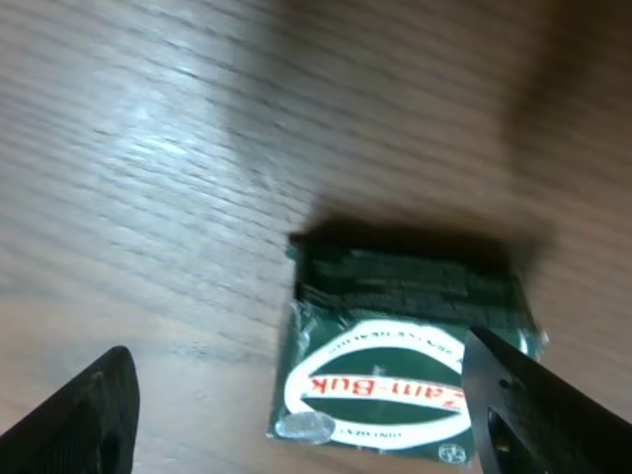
lateral correction for the dark green Zam-Buk ointment box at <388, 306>: Right
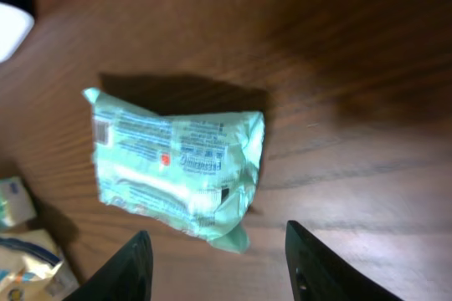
lateral correction for the small barcode at <101, 124>: Left
